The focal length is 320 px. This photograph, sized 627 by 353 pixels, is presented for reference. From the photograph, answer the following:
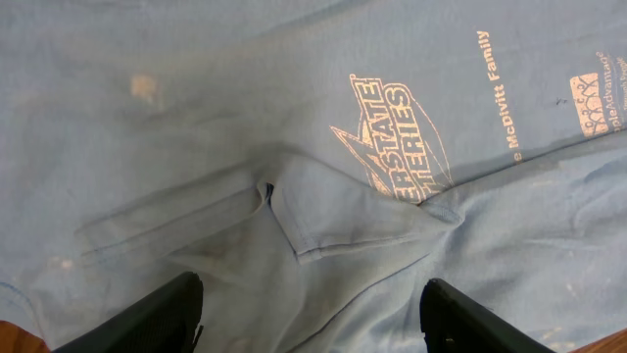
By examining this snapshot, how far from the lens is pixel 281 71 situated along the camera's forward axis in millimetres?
189

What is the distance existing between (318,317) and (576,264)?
18.0 cm

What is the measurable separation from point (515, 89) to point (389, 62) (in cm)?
8.6

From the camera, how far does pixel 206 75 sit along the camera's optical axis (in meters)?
0.185

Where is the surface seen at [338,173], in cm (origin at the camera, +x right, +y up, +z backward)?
(1.5, 0.3, -19.6)

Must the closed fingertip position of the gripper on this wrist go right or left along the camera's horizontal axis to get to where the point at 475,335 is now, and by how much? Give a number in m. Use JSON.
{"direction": "right", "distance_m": 0.034}

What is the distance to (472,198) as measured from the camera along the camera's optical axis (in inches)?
8.09

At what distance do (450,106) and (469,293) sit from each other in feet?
0.405

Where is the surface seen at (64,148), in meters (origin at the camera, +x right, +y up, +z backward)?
(-0.143, 0.017, -0.180)

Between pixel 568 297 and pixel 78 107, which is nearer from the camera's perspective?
pixel 78 107

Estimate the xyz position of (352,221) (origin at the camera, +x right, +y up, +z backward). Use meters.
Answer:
(0.023, -0.027, -0.199)

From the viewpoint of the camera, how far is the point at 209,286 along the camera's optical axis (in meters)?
0.193

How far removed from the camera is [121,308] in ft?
0.620

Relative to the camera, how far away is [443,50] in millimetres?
198

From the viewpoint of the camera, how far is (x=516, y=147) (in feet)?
0.678

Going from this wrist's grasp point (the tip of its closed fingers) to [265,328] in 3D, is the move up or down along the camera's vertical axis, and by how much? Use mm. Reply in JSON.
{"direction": "down", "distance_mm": 61}

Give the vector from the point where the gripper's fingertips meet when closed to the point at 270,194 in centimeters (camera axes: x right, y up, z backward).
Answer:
(-2.5, 2.3, -9.8)

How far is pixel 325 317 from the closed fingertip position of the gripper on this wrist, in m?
0.120

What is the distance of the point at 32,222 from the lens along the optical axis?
0.595 feet

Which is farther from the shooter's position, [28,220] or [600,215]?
[600,215]

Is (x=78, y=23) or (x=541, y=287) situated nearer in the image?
(x=78, y=23)

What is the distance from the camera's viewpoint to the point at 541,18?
0.202 m

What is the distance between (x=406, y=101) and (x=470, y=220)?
3.46 inches

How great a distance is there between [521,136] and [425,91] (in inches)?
2.82

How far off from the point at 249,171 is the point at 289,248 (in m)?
0.053
